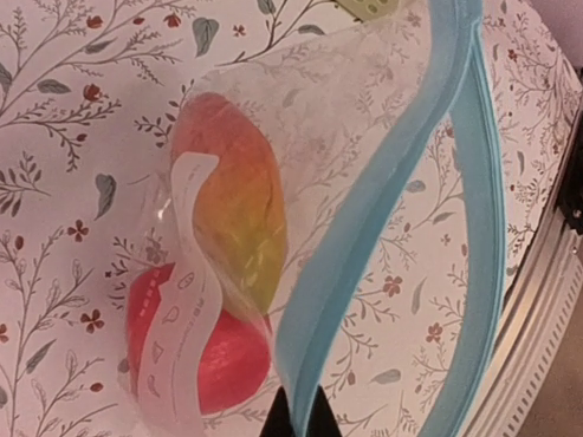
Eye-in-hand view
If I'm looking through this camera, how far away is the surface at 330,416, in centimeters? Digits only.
7.8
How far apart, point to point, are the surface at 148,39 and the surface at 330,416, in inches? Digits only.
10.1
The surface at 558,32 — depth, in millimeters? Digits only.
513
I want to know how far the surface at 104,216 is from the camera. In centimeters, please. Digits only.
22.7
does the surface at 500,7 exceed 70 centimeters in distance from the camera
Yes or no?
no
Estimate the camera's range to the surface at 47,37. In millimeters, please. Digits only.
216
